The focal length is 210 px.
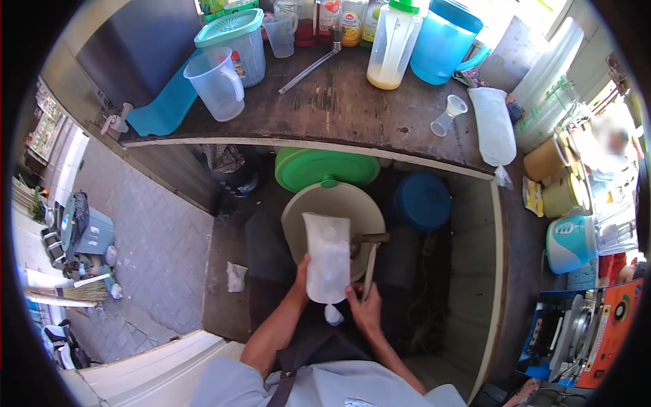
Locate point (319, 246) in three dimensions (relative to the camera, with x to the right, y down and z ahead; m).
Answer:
(-0.031, 0.094, 0.481)

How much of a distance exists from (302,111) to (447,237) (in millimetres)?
1175

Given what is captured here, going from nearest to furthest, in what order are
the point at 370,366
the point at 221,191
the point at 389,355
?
the point at 370,366 → the point at 389,355 → the point at 221,191

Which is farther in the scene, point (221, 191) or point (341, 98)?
point (221, 191)

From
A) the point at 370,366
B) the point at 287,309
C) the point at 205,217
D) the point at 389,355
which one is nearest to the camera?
the point at 370,366

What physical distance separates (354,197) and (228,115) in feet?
1.536

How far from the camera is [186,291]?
1089 mm

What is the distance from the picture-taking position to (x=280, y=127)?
356 mm

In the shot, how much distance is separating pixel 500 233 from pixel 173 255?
1733 millimetres

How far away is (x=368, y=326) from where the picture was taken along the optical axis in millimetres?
393

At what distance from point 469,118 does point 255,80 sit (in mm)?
519

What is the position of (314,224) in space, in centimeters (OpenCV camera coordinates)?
(-4.5, 4.5, 50.8)

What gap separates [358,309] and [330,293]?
73 millimetres

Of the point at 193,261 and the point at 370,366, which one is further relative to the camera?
the point at 193,261

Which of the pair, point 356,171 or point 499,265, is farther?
point 356,171

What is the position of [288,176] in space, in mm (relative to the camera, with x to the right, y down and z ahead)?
(-145, -95, 681)

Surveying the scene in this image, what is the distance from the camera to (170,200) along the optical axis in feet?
4.031

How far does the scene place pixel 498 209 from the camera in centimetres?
36.8

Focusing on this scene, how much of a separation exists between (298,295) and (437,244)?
976mm

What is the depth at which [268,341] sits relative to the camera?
0.368m

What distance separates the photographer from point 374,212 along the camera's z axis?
0.691 m

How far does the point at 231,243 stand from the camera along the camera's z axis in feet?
3.572

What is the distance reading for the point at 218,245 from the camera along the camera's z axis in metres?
1.088
